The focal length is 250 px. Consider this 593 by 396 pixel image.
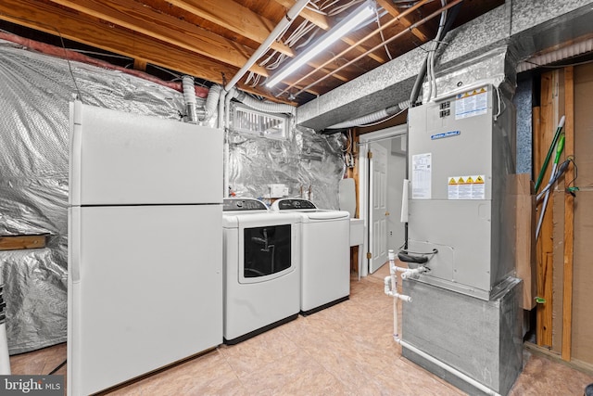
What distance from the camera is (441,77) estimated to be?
5.95ft

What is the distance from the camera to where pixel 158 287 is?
1.77 m

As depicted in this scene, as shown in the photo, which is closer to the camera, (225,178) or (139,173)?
(139,173)

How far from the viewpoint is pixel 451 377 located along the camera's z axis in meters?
1.70

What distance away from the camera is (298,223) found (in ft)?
8.53

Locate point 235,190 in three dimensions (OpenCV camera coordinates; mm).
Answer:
(-730, -89, 3061)

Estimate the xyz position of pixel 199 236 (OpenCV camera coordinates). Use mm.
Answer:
(-737, 296, 1938)

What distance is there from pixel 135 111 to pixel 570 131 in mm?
3685

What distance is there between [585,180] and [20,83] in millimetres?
4370

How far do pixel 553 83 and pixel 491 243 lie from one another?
1.52m

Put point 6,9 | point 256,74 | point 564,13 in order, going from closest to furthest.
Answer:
point 564,13, point 6,9, point 256,74

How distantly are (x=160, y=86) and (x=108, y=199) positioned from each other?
1537mm

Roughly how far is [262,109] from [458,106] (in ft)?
7.33

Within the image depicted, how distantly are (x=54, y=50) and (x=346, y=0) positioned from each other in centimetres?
242

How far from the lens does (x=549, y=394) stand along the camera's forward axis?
162 cm

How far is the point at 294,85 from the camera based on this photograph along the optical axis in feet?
9.66

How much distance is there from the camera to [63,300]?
210 centimetres

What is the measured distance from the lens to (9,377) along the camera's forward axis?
1559 mm

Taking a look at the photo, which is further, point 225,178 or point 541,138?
point 225,178

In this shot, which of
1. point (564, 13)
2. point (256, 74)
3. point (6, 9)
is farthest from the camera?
point (256, 74)

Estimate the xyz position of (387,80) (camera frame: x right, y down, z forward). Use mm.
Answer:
(844, -1088, 2354)

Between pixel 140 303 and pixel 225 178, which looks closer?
pixel 140 303

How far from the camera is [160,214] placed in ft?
5.82
